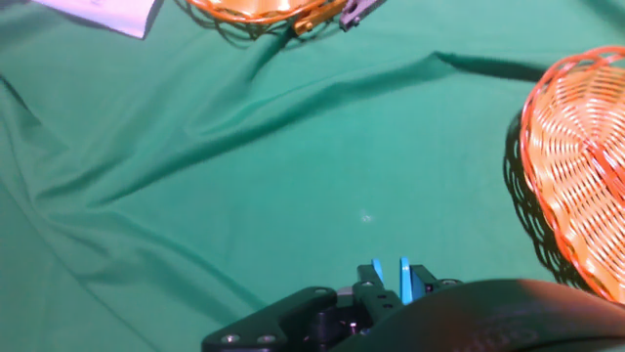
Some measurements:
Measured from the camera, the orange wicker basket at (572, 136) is thirty-four centimetres away.
